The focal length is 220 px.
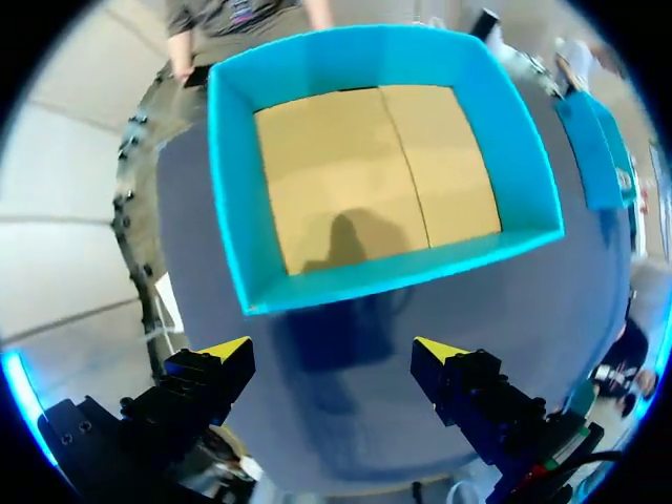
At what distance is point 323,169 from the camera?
11.88 inches

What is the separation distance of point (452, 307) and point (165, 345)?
1.77 meters

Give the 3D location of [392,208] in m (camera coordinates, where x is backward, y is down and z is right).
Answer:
(-0.303, -0.069, 0.083)

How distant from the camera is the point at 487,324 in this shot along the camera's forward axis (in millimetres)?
311

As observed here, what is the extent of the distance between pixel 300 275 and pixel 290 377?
0.18m

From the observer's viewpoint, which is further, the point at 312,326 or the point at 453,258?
the point at 312,326

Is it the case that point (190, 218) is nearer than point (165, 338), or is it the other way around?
point (190, 218)

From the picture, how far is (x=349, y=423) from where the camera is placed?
0.34 meters

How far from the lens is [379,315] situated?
0.32m

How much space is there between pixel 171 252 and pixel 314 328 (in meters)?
0.29

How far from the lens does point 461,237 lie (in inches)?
11.82

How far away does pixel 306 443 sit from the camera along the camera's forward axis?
13.68 inches

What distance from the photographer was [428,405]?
326mm

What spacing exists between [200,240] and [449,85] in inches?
20.58

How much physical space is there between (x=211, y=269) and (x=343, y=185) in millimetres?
248

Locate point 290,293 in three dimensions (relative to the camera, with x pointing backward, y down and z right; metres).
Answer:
(-0.205, 0.034, -0.041)

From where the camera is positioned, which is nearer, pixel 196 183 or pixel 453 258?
pixel 453 258

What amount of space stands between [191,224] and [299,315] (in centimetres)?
24.0

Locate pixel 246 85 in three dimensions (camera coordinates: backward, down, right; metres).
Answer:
(-0.219, -0.234, -0.120)

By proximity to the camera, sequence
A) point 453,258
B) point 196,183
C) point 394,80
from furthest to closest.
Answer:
point 196,183
point 394,80
point 453,258

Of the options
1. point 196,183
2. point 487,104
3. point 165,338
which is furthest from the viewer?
point 165,338

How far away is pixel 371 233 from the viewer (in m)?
0.31

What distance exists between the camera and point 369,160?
0.30m
